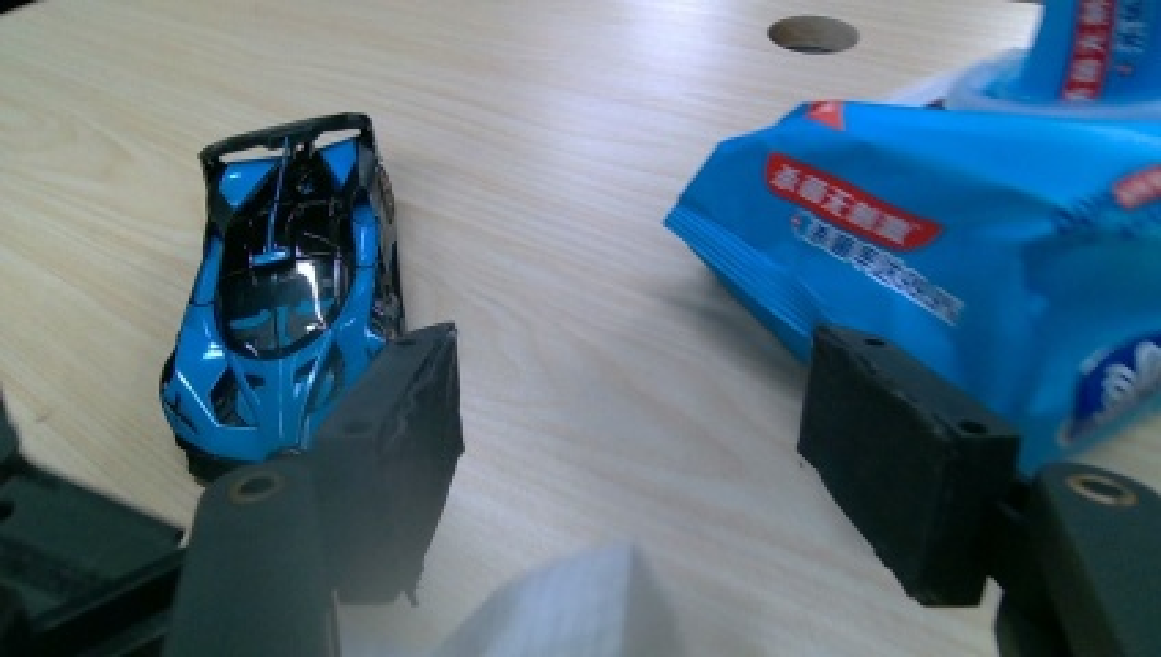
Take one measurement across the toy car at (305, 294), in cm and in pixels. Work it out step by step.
True span ≈ 6.5 cm
Edges: (190, 305), (397, 286)
Span in pixels = √((397 - 190)² + (305 - 286)²) = 208 px
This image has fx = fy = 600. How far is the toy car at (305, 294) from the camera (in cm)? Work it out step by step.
Depth = focal length · true span / span in pixels = 600 · 6.5 / 208 = 18.8 cm
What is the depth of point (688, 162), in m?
0.261
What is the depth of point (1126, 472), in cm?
15.7
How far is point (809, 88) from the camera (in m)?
0.296
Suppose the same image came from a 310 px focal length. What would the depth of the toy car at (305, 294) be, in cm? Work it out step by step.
Depth = focal length · true span / span in pixels = 310 · 6.5 / 208 = 9.7 cm
